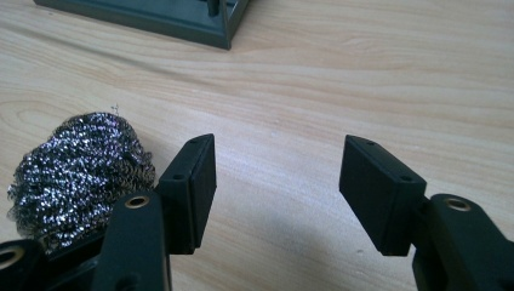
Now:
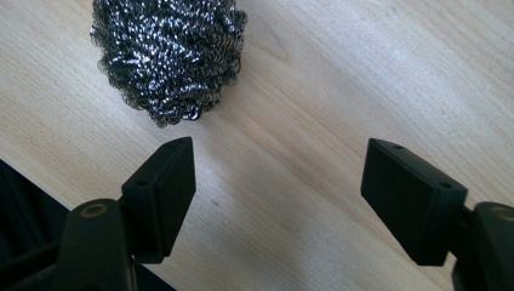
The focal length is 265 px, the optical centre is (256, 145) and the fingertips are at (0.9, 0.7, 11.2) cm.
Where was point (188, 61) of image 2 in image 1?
[96, 186]
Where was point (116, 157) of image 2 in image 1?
out of view
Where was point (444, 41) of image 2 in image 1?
[320, 141]
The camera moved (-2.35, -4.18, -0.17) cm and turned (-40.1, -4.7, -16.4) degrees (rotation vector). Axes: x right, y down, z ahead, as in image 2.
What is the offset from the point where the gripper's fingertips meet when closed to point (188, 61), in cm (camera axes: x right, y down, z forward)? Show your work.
Same point in image 1: (96, 186)
Lens distortion: small
Corrected for the turn = (96, 186) rotated by (40.1, 4.7, 16.4) degrees = (118, -68)
Parallax in y = -68 − 61 = -129 px
Pixels from centre = -68 − 145 = -213 px
Depth = (focal length × move down − pixels from centre × move ahead) ÷ parallax = (265 × (-4.18) − (-213) × (-0.17)) ÷ (-129) = (-1107.7 − 36.21) ÷ (-129) = -1143.91 ÷ (-129) = 8.9 cm
Right of the camera = (x − centre x) × depth ÷ focal length = (188 − 256) × 8.9 ÷ 265 = -2.3 cm
Down from the camera = (y − centre y) × depth ÷ focal length = (61 − 145) × 8.9 ÷ 265 = -2.8 cm
From the fingertips = (right, down, depth) − fingertips = (-2.3, -2.8, 8.9) − (0.9, 0.7, 11.2) = (-3.2, -3.5, -2.3) cm
If I closed now, would that point be between the fingertips? no
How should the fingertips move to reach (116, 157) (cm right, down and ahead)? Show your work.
Same point in image 1: out of view, so can't triangulate
Estimated depth ≈ 13.8 cm
Right of the camera = (x − centre x) × depth ÷ focal length = (116 − 256) × 13.8 ÷ 265 = -7.3 cm
Down from the camera = (y − centre y) × depth ÷ focal length = (157 − 145) × 13.8 ÷ 265 = 0.6 cm
From the fingertips = (right, down, depth) − fingertips = (-7.3, 0.6, 13.8) − (0.9, 0.7, 11.2) = (-8.2, -0.1, 2.6) cm
If I closed now, would that point be between the fingertips? no
